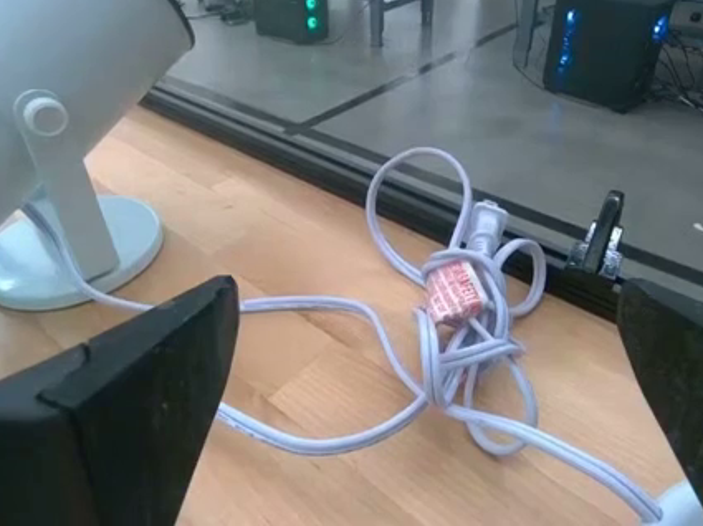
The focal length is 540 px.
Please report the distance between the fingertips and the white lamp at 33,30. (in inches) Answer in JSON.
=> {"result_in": 9.2}
